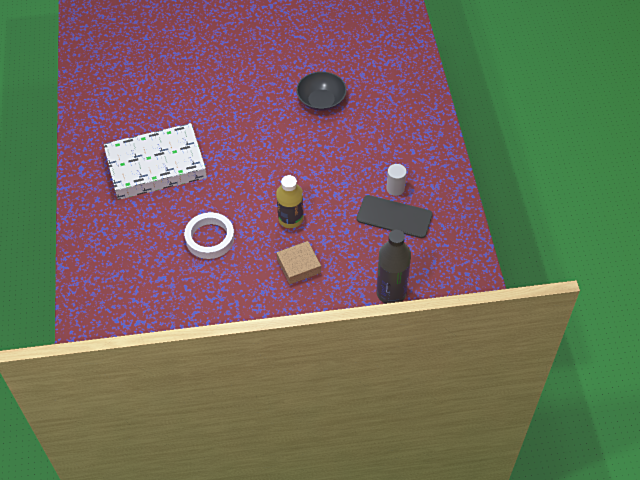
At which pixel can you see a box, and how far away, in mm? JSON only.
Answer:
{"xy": [299, 262], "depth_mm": 2094}

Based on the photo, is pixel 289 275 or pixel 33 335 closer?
pixel 289 275

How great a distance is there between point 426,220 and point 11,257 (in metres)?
1.291

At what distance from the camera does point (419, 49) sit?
247.7cm

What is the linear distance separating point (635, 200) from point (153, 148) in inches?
57.50

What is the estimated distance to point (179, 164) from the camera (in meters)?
2.235

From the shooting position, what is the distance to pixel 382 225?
217.0cm

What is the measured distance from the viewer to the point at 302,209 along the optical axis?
7.068 ft

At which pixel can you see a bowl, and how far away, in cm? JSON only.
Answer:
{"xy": [321, 90], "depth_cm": 239.8}

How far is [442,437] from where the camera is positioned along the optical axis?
2.063m

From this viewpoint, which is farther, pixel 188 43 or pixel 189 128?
pixel 188 43

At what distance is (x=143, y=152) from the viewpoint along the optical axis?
88.79 inches

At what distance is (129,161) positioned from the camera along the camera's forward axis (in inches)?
88.23

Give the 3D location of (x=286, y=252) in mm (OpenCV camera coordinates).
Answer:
(-69, 26, 2108)

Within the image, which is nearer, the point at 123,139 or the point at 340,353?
the point at 340,353

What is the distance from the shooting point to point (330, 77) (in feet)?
7.843

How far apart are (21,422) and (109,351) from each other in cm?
109.9

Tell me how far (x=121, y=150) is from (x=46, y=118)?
1008 mm

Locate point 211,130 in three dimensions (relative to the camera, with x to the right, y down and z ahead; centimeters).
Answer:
(-24.6, -24.9, 233.5)
